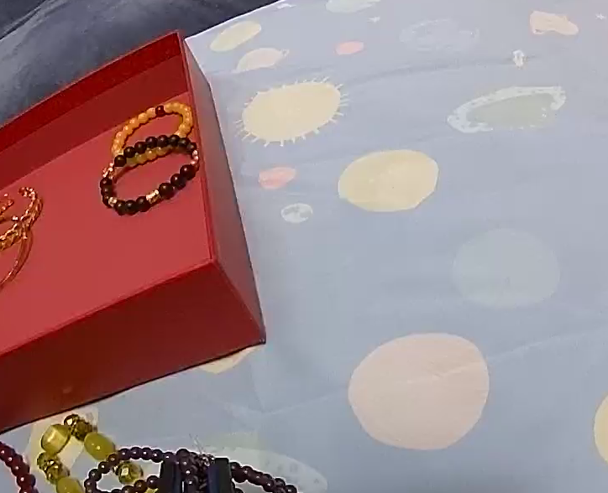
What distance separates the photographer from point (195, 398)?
194mm

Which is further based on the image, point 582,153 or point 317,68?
point 317,68

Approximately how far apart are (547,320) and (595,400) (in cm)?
3.5

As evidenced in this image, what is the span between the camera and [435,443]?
0.516ft

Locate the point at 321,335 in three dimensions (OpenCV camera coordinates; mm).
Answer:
(7, 34, 197)

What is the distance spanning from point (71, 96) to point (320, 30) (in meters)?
0.190

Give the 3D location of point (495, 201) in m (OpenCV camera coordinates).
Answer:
(0.084, -0.022, 0.217)

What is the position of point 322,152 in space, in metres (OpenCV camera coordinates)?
(0.011, -0.050, 0.272)

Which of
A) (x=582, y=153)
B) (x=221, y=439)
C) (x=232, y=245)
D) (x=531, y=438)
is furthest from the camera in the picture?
(x=582, y=153)

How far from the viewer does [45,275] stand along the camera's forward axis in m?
0.278

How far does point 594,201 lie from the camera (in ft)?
0.667

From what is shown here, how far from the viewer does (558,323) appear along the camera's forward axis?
17.2 cm

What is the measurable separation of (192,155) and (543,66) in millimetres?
218

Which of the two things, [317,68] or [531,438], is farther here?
[317,68]

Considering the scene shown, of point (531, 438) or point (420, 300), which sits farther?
point (420, 300)

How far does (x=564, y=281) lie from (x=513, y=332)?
3.2 cm

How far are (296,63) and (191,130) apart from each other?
0.089 m

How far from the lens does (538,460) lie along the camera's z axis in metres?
0.143

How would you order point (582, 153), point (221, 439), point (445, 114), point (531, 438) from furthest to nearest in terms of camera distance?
1. point (445, 114)
2. point (582, 153)
3. point (221, 439)
4. point (531, 438)

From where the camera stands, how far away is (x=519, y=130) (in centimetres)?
24.4

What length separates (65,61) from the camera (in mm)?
800

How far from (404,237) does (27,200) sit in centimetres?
27.7

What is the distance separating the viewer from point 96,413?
20.2 centimetres
